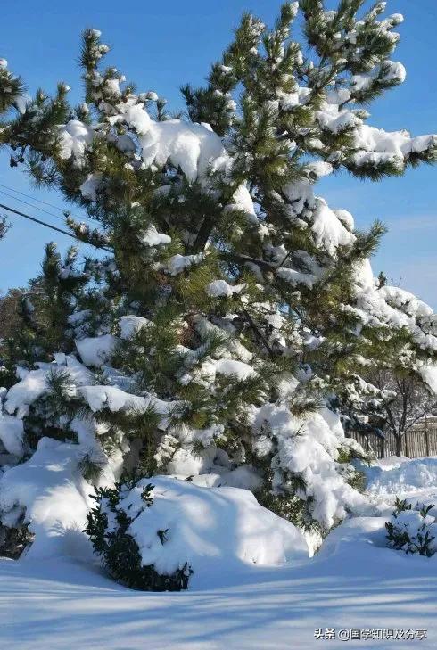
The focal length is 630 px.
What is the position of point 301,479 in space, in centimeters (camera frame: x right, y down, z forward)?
(86, 159, 647)

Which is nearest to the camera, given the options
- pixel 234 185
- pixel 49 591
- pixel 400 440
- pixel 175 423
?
pixel 49 591

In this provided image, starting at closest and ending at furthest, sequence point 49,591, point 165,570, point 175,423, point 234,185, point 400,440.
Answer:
point 49,591 < point 165,570 < point 175,423 < point 234,185 < point 400,440

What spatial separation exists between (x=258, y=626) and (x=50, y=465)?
161 inches

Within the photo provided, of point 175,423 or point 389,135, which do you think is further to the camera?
point 389,135

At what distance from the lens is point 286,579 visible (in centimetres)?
431

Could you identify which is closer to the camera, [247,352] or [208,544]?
[208,544]

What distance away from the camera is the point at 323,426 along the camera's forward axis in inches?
289

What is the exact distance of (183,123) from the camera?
24.8ft

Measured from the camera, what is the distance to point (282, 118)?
7184 mm

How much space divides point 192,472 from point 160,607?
11.6 ft

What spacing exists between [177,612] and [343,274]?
16.0 ft

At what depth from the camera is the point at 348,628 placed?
2871mm

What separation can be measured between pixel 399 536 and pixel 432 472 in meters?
11.0

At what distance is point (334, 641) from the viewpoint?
272 centimetres

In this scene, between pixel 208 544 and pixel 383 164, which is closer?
pixel 208 544

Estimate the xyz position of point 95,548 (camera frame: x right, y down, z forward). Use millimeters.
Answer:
(-1040, 1898, 5328)

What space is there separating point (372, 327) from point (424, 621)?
452 cm

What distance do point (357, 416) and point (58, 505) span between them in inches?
397

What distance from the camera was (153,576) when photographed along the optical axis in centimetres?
488

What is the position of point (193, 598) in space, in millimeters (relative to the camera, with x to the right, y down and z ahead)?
(-145, 1622, 3723)

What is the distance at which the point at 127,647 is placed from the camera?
8.55ft

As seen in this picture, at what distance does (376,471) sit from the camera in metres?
15.3
